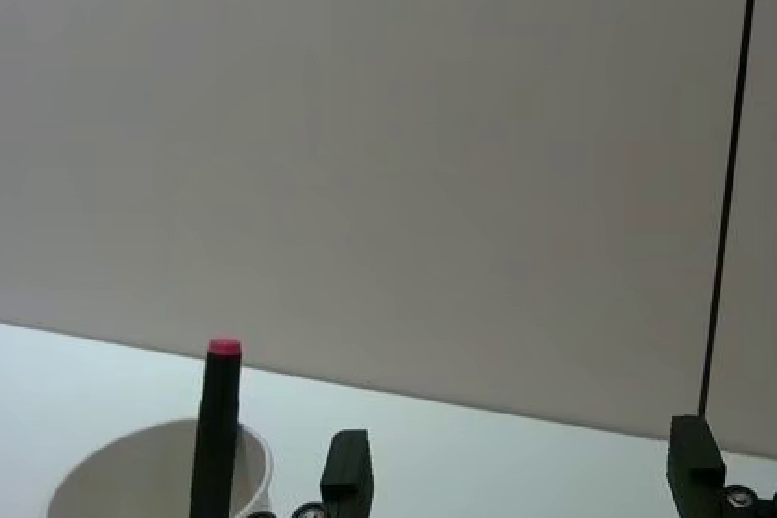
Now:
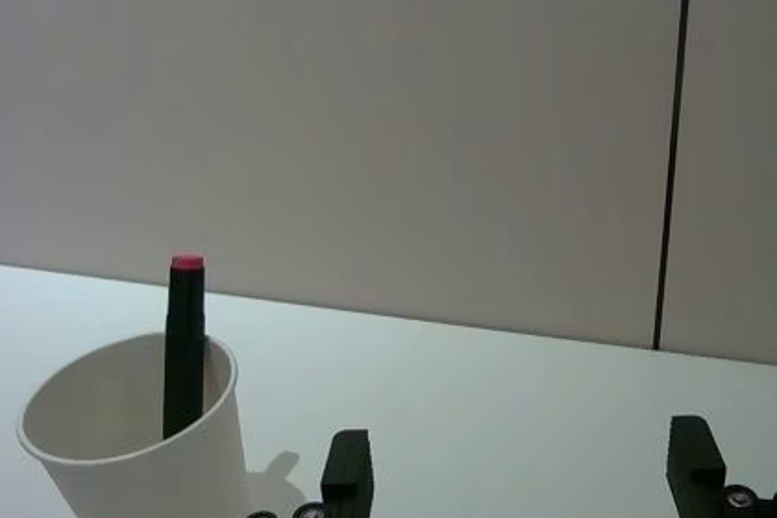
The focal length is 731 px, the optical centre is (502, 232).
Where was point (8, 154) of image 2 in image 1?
[51, 223]
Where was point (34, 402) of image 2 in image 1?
[58, 494]
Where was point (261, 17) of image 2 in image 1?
[309, 96]
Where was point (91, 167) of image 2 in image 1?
[131, 239]
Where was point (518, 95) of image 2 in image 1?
[566, 179]
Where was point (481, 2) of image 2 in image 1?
[531, 86]
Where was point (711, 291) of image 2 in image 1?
[764, 386]
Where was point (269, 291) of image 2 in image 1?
[301, 369]
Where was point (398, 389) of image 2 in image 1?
[433, 481]
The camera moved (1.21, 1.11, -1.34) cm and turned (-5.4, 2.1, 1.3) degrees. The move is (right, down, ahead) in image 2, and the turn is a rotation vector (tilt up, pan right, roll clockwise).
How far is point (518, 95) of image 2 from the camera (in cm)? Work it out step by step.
In image 1: (566, 179)
Lens distortion: small
With the camera's turn undone = (566, 179) rotated by (5.4, -2.1, -1.3) degrees = (538, 108)
Disparity in x = 538 - 518 = 20 px
Pixels from centre = 538 - 502 = 36 px
Depth = (focal length * move right - pixels from centre * move ahead) / disparity = (731 * 1.21 - 36 * (-1.34)) / 20 = (884.51 - (-48.24)) / 20 = 932.75 / 20 = 46.6 cm
